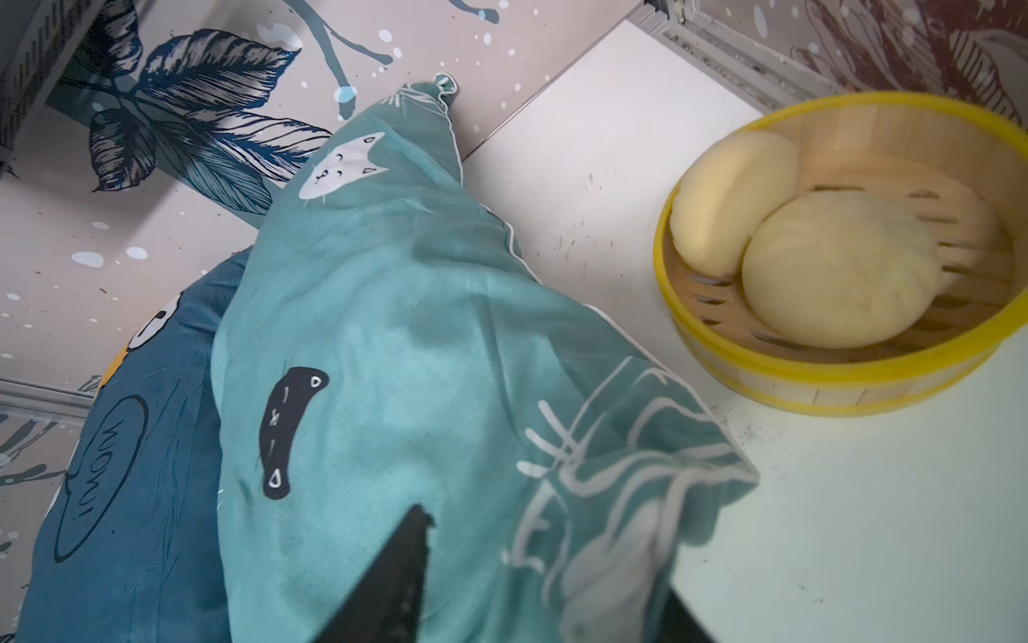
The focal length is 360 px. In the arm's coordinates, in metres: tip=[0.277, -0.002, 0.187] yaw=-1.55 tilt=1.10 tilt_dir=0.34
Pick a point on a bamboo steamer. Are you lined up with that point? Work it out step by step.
Bamboo steamer: at (835, 379)
Where the gripper would land if it went straight down: (660, 542)
Gap right in the picture ≈ 0.101 m
Gap up in the picture ≈ 0.058 m
Picture right, in the arm's axes = (cos(yaw), sin(yaw)) = (cos(-1.55), sin(-1.55)) = (0.021, -1.000)
Picture up, in the arm's axes = (-sin(yaw), cos(yaw)) = (1.000, 0.021)
Move = gap right · picture right + gap up · picture up = 0.101 · (0.021, -1.000) + 0.058 · (1.000, 0.021) = (0.060, -0.100) m
New position = tip + move = (0.277, -0.002) + (0.060, -0.100) = (0.337, -0.102) m
Length of the move = √(0.060² + (-0.100)²) = 0.117 m
Lined up (within 0.02 m)? 0.117 ≥ 0.02, so no
